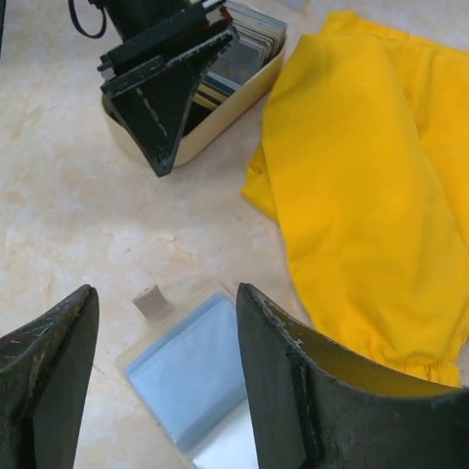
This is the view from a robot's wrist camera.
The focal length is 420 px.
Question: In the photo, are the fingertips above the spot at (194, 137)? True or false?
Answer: False.

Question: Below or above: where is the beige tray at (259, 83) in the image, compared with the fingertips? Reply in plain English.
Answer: In the image, the beige tray at (259, 83) is above the fingertips.

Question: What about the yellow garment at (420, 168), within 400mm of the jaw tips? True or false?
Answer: true

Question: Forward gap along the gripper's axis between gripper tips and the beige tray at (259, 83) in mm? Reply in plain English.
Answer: Roughly 269mm.

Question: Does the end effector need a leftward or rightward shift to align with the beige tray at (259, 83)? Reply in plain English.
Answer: Right, no doubt.

